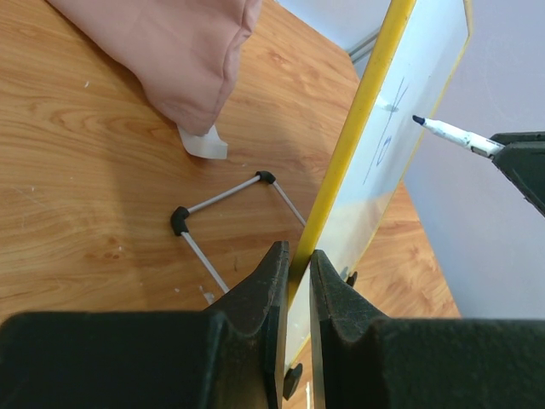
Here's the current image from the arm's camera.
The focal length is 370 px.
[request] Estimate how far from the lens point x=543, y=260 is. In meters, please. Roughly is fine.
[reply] 0.70 meters
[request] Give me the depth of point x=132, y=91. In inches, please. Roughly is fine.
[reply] 13 inches
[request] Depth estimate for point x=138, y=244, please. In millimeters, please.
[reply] 270 millimeters
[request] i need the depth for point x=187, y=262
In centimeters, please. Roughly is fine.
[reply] 30 centimeters
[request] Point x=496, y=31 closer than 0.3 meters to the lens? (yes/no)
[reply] no
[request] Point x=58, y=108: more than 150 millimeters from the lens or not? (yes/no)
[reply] yes
